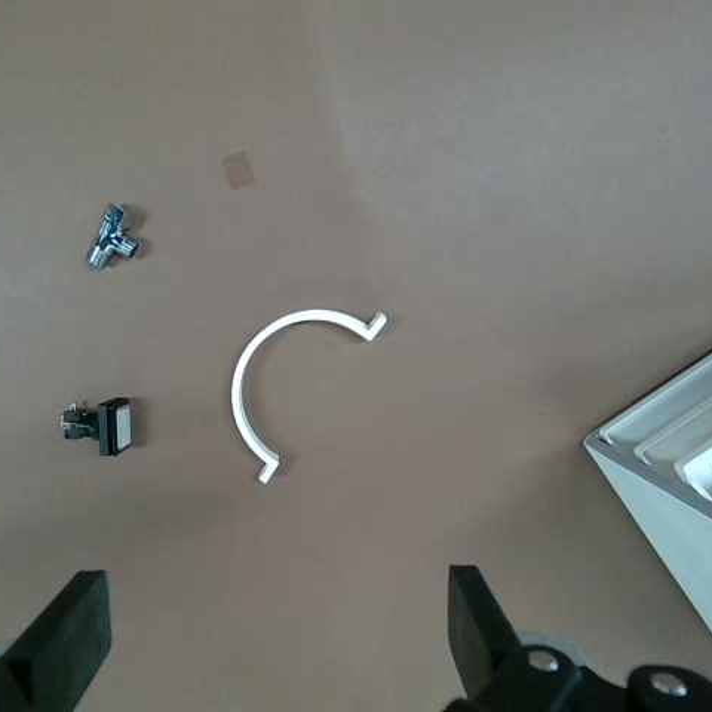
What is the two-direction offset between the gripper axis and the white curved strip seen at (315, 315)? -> 0.7 centimetres right, then 7.3 centimetres up
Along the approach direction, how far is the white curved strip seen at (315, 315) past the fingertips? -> ~38.7 centimetres
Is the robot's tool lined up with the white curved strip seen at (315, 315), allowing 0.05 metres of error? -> no
